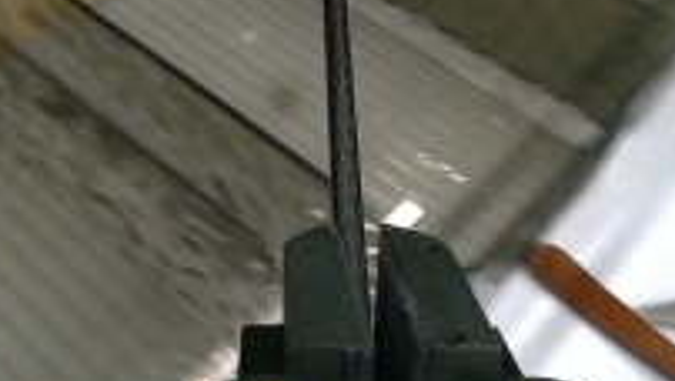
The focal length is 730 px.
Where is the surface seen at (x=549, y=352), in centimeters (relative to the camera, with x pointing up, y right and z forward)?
(-6.1, 8.0, 27.4)

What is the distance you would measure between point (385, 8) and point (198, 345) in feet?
0.678

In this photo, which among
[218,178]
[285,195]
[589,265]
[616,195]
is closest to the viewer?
[285,195]

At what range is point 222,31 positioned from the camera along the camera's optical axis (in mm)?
361

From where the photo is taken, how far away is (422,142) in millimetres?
330

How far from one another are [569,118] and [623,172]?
0.112 ft

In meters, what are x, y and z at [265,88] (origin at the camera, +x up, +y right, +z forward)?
(0.047, -0.034, 0.340)

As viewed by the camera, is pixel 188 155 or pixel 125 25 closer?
pixel 188 155

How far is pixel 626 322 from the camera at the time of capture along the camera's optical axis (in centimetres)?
27.9

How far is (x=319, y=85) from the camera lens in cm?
34.5

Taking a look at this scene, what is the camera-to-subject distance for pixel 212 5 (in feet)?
1.222

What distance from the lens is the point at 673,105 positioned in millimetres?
366

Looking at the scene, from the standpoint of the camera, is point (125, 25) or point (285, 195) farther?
point (125, 25)

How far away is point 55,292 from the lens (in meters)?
0.261

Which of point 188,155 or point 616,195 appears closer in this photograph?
point 188,155

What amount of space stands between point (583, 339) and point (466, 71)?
143mm

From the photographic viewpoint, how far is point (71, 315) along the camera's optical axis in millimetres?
256

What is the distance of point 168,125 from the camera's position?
257mm

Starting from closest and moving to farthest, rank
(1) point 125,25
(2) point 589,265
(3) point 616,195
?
(2) point 589,265
(3) point 616,195
(1) point 125,25

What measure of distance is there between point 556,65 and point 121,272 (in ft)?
0.690

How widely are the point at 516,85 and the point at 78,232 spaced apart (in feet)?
0.694

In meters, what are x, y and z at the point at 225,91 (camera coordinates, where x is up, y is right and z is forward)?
(0.045, -0.052, 0.336)

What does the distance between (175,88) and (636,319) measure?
19.1 centimetres
